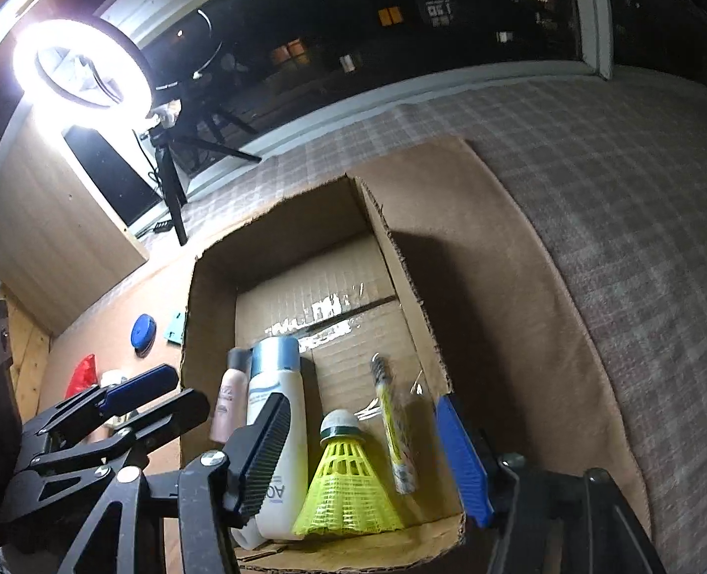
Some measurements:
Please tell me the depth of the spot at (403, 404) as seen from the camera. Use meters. 0.187
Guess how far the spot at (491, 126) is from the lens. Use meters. 0.333
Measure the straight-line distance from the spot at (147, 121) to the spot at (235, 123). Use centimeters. 18.1
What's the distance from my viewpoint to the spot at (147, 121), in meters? 0.317
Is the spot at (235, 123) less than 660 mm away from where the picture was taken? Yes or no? yes
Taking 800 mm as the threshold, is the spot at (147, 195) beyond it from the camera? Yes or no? no
